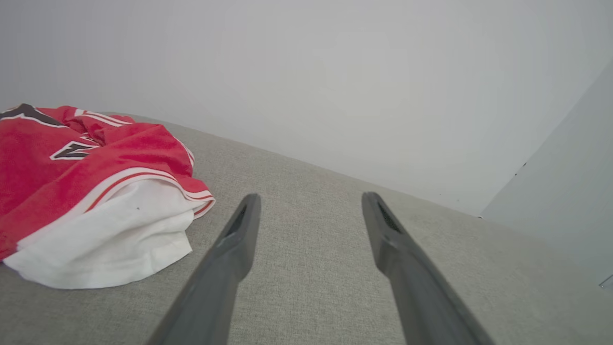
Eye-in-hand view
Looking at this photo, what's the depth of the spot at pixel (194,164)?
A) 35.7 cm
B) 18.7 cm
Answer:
A)
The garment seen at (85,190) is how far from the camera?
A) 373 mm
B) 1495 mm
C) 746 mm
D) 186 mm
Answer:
D)
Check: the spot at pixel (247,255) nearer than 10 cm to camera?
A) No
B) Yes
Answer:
B)
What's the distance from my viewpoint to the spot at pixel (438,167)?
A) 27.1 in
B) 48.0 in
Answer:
A)
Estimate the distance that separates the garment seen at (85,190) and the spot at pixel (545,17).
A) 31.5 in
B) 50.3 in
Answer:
A)
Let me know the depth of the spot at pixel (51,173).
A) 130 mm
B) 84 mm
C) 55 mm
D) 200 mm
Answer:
D)
